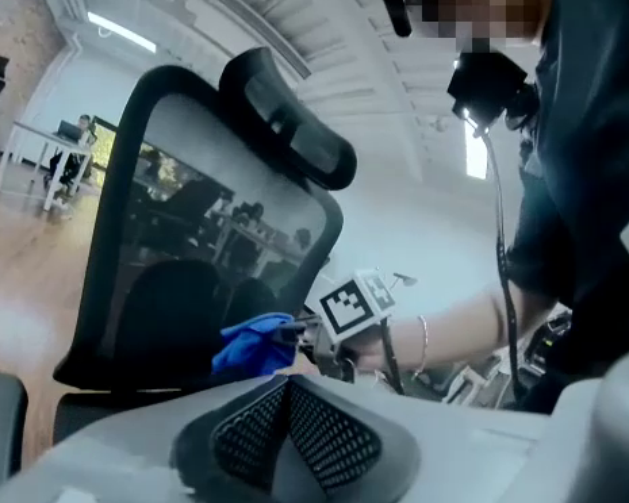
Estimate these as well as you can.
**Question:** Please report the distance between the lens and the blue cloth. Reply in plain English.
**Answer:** The estimated depth of the blue cloth from the camera is 0.30 m.

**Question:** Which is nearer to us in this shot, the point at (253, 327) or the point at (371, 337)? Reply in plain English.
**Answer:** Of the point at (253, 327) and the point at (371, 337), the shallower in depth is the point at (371, 337).

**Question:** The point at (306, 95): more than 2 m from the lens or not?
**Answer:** Yes

